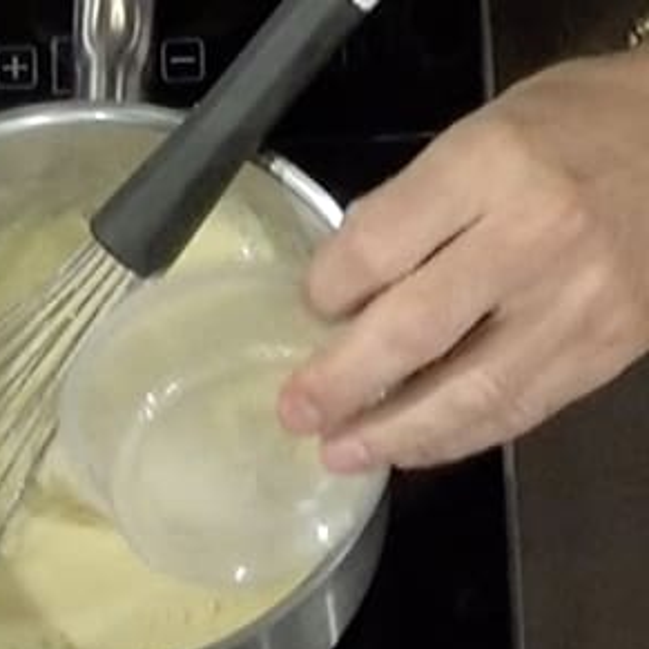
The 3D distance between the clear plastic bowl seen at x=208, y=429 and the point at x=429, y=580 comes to 0.3 feet.
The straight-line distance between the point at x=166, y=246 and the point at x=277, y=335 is 0.3 feet.
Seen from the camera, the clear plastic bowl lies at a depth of 4.2 feet.
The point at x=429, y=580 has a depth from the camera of 4.2 feet.
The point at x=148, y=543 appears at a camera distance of 4.1 feet.
